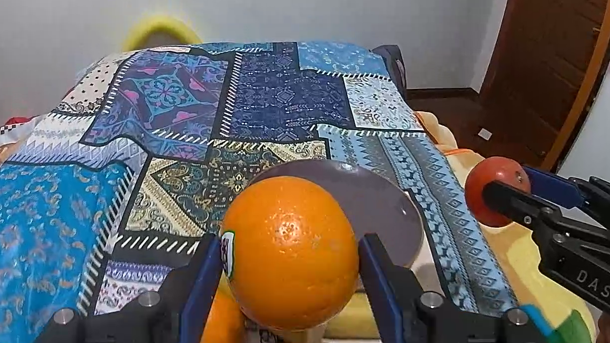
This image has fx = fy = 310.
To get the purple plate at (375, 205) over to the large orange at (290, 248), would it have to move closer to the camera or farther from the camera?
Closer
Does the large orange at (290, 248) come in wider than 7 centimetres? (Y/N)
N
